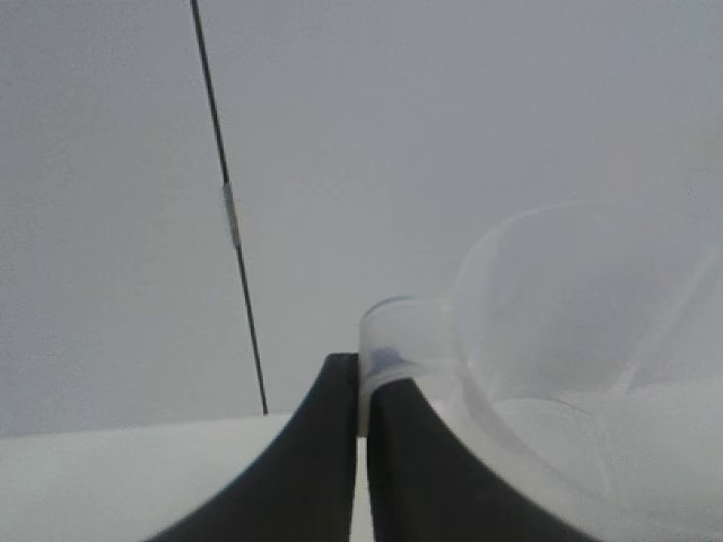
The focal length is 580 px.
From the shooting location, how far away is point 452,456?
81mm

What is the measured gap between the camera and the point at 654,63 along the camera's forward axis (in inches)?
12.68

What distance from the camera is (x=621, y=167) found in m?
0.364

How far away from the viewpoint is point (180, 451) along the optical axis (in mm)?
422

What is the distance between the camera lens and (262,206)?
0.350m

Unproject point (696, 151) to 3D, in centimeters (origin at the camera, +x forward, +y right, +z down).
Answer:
(36.3, 20.2, -6.4)

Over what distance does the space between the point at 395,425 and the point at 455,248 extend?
306 millimetres

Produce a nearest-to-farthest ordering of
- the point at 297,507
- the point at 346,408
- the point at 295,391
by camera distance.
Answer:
1. the point at 297,507
2. the point at 346,408
3. the point at 295,391

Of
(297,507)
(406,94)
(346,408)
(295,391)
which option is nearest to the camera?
(297,507)

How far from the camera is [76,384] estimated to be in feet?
1.370

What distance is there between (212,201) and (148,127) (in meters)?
0.055

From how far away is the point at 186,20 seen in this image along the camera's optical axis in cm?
28.4

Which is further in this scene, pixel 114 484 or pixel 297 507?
pixel 114 484

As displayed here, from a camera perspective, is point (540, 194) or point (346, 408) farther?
point (540, 194)

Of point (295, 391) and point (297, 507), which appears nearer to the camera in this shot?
point (297, 507)

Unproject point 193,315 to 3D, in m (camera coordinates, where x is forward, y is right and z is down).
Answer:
(0.394, -0.118, 0.040)

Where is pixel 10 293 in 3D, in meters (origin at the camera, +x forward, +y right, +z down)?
(0.362, -0.220, 0.023)

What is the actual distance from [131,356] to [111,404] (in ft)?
0.173

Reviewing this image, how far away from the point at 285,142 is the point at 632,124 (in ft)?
0.664

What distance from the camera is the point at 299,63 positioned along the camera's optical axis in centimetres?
30.0

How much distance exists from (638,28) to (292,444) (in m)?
0.308

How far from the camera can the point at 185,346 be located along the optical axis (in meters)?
0.409
